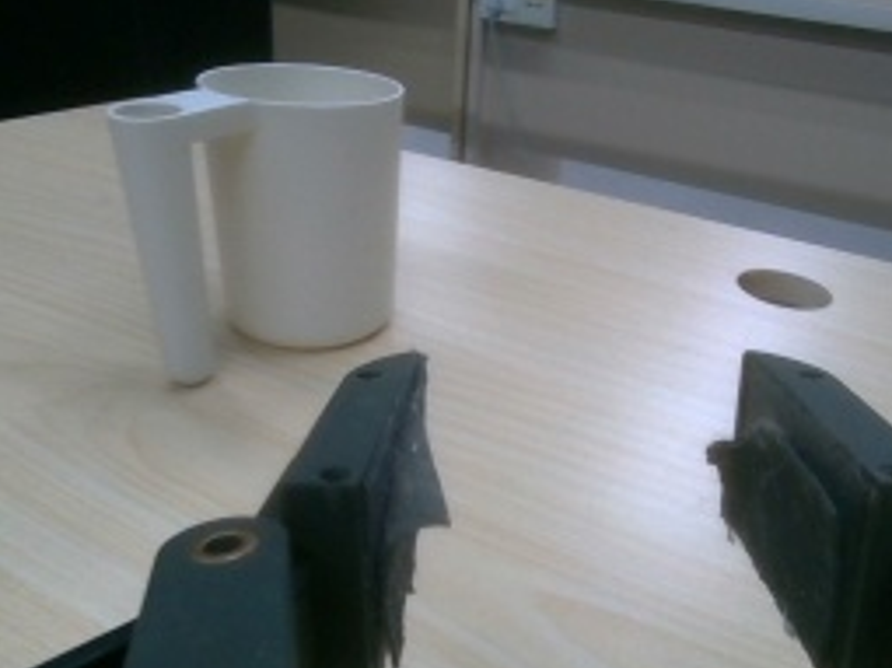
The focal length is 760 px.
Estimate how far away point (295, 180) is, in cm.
26.2
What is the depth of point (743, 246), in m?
0.454
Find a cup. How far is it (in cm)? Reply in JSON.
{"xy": [295, 124], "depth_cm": 25.3}
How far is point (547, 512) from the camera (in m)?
0.235
